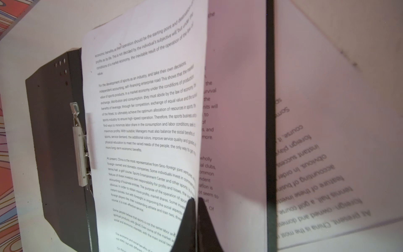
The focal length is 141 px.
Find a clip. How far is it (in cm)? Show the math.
Location: (79, 148)
Edge pixels: (75, 102), (85, 186)
Apparent size = sqrt((85 - 75)**2 + (186 - 102)**2) = 85 px
True size ~ 11.9 cm
Distance from the camera = focal length * true size / apparent size = 141 * 11.9 / 85 = 19.7 cm
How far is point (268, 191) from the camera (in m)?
0.097
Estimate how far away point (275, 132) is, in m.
0.092
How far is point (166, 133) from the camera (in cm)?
13.1
